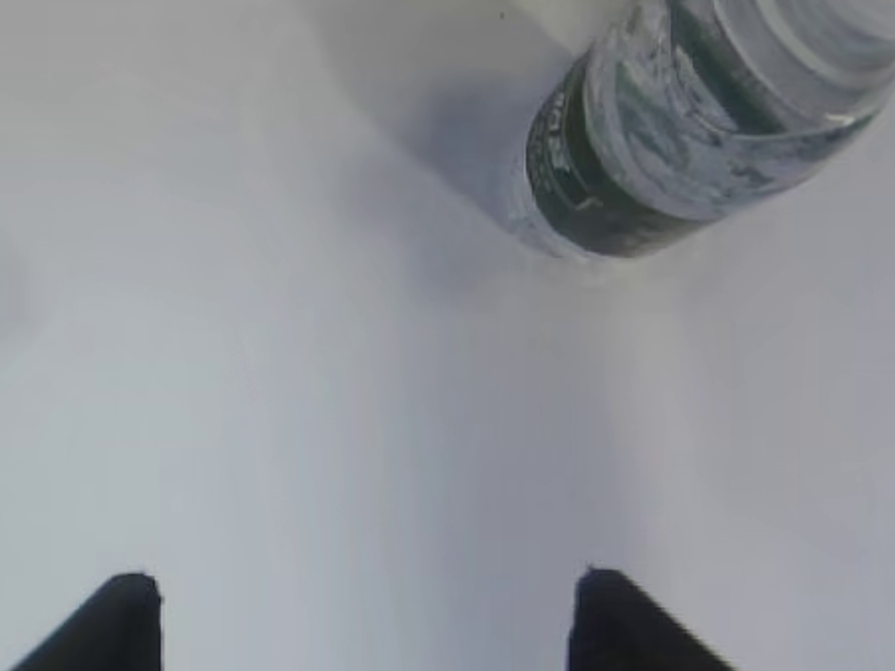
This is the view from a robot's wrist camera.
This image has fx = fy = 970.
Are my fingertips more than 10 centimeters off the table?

yes

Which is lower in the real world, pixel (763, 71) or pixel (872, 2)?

pixel (763, 71)

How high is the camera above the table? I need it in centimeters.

around 30.9 centimeters

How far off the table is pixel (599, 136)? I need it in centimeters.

around 8.4 centimeters

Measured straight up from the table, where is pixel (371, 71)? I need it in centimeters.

around 0.0 centimeters

